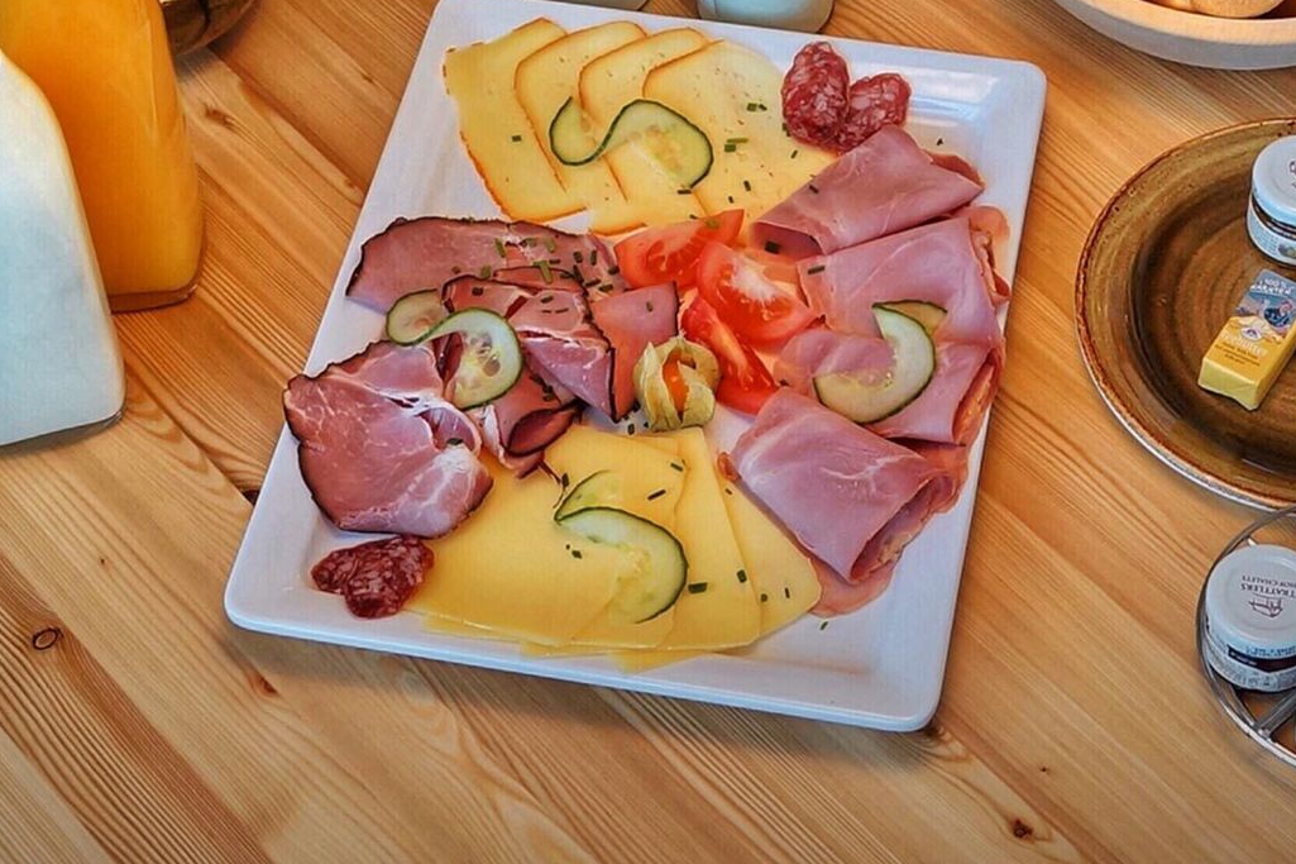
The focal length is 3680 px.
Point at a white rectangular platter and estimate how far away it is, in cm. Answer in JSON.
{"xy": [793, 655], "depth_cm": 139.2}
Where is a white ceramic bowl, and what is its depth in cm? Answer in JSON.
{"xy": [1218, 33], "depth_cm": 155.1}
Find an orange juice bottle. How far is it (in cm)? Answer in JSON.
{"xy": [90, 39], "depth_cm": 143.0}
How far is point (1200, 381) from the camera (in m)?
1.48
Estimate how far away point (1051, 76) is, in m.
1.61
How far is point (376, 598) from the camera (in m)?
1.40
